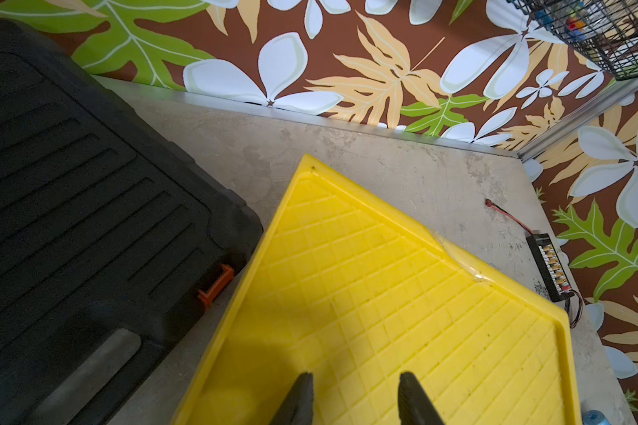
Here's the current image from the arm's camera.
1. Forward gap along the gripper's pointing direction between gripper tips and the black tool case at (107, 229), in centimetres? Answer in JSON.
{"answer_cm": 12.0}
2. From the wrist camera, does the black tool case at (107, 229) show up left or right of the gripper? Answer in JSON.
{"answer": "left"}
